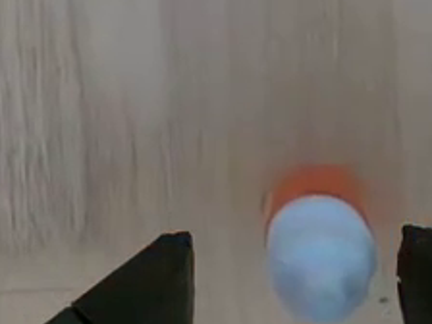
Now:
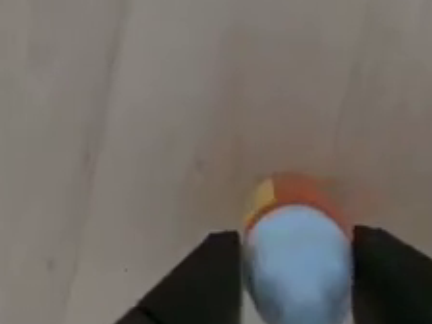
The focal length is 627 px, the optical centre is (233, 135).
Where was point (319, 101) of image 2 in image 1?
out of view
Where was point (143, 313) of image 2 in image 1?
on the gripper
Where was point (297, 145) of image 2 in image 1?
out of view
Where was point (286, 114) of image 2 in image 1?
out of view
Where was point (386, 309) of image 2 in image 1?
on the gripper
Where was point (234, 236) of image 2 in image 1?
on the gripper
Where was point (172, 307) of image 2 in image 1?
on the gripper
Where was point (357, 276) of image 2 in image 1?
on the gripper
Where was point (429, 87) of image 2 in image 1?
out of view
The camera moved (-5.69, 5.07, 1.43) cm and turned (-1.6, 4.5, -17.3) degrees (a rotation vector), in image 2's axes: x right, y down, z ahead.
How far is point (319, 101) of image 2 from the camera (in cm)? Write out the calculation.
Same point in image 1: out of view, so can't triangulate
Depth by eye ≈ 12.6 cm
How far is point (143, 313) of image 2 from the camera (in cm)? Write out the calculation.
Same point in image 1: it moves with the camera, so can't triangulate
Depth by eye ≈ 7.3 cm
